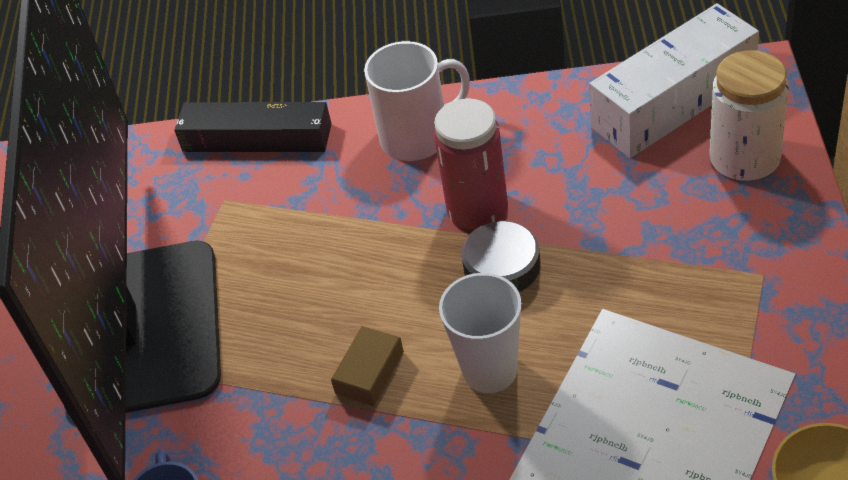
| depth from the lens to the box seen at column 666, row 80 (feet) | 5.1 |
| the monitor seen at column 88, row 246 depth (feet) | 4.3 |
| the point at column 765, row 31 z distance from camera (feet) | 9.9 |
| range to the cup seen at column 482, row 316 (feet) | 4.6 |
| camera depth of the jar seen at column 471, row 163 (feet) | 4.8 |
